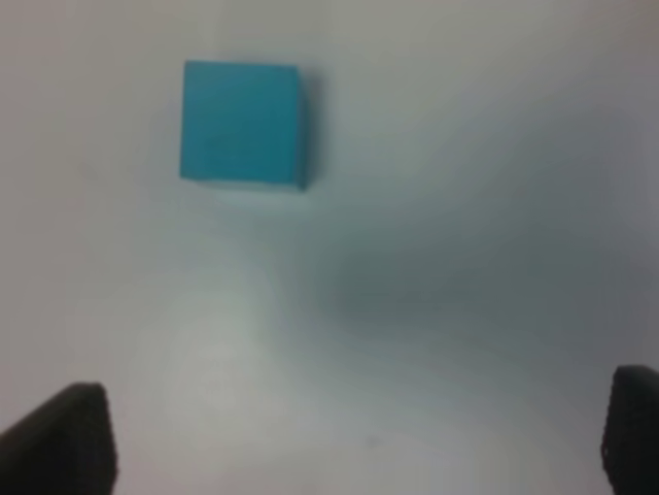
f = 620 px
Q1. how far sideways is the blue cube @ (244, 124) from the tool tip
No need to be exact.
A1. My estimate is 3 cm to the left.

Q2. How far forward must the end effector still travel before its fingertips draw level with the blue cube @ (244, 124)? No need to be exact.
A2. It's 11 cm.

